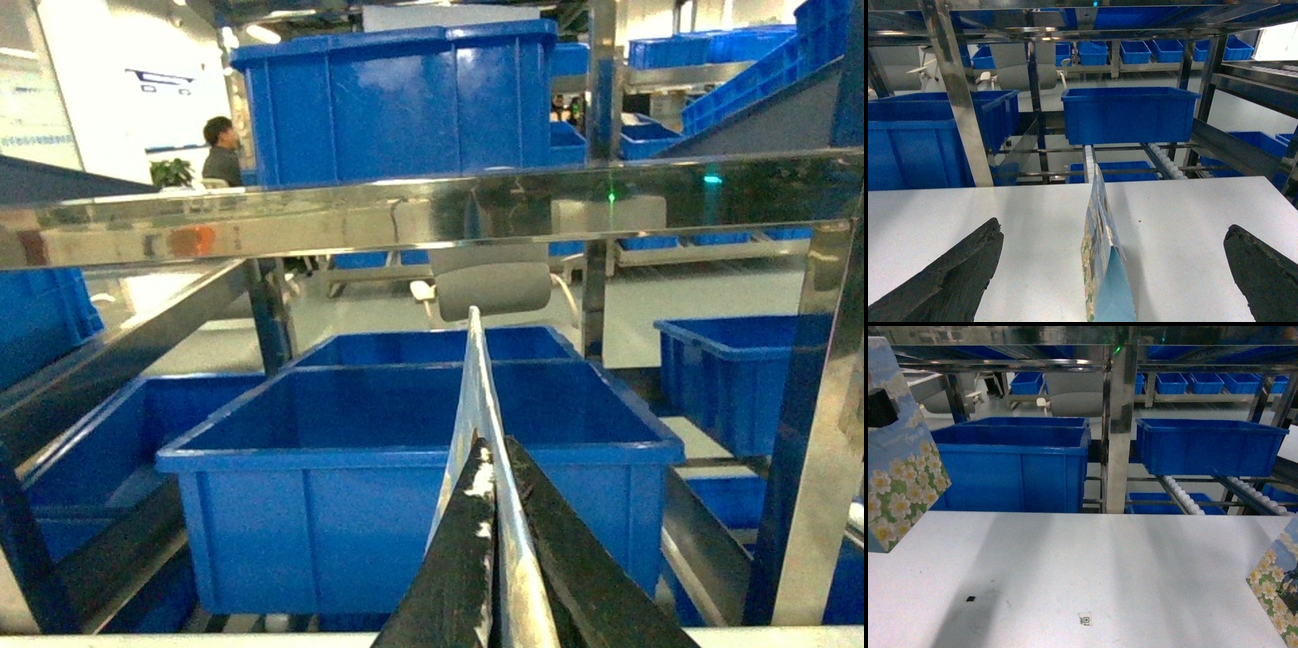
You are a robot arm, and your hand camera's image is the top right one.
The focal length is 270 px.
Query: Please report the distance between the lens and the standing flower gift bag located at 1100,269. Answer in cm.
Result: From the viewpoint of this photo, the standing flower gift bag located at 1100,269 is 26.9 centimetres away.
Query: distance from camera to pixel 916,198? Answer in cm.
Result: Pixel 916,198 appears at a camera distance of 52.2 centimetres.
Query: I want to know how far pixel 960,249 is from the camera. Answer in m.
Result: The range from the camera to pixel 960,249 is 0.080 metres.
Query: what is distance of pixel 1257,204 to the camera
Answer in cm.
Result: The camera sees pixel 1257,204 at a depth of 48.1 centimetres.
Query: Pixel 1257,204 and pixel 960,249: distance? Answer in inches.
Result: A string stretched from pixel 1257,204 to pixel 960,249 would measure 21.2 inches.
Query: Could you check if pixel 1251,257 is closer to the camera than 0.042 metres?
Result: Nope
